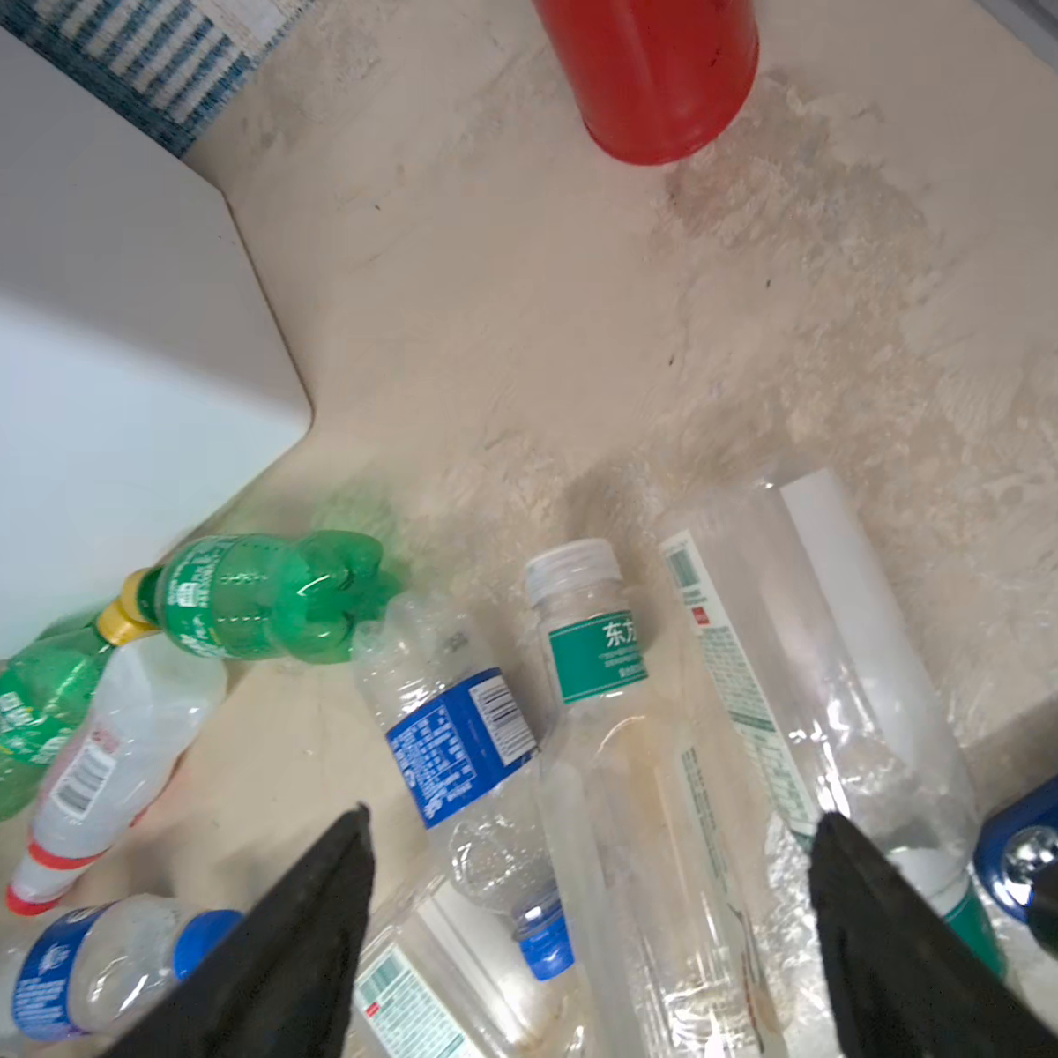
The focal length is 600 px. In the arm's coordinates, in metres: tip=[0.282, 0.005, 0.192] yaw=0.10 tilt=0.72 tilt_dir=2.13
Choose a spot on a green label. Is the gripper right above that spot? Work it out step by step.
Green label: at (599, 660)
Going straight down, the gripper lands at: (733, 716)
Gap right in the picture ~ -0.044 m
Gap up in the picture ~ 0.023 m
Picture right, in the arm's axes = (cos(yaw), sin(yaw)) = (cos(0.10), sin(0.10)) = (0.995, 0.100)
Picture up, in the arm's axes = (-sin(yaw), cos(yaw)) = (-0.100, 0.995)
Move = gap right * picture right + gap up * picture up = -0.044 * (0.995, 0.100) + 0.023 * (-0.100, 0.995) = (-0.046, 0.018) m
Goal = tip + move = (0.282, 0.005) + (-0.046, 0.018) = (0.236, 0.023) m
Length of the move = sqrt((-0.046)**2 + 0.018**2) = 0.049 m
Lined up (within 0.02 m)? 0.049 >= 0.02, so no
